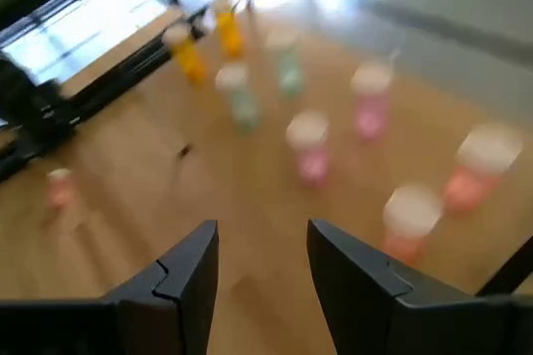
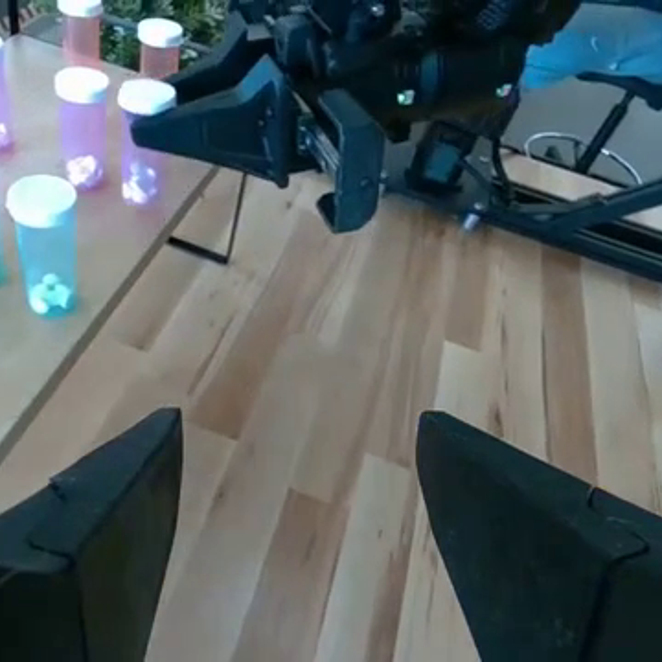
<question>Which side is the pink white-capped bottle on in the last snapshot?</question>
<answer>left</answer>
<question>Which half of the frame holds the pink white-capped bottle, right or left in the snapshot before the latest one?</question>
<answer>right</answer>
